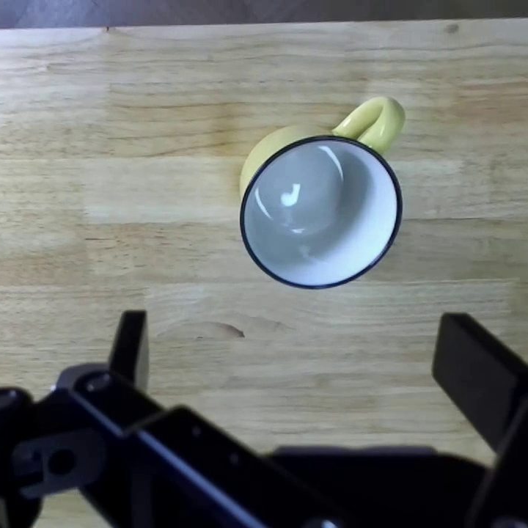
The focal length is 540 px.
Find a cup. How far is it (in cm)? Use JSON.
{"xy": [320, 185], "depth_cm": 39.6}
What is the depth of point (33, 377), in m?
0.469
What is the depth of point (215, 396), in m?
0.476
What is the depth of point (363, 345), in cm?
45.5
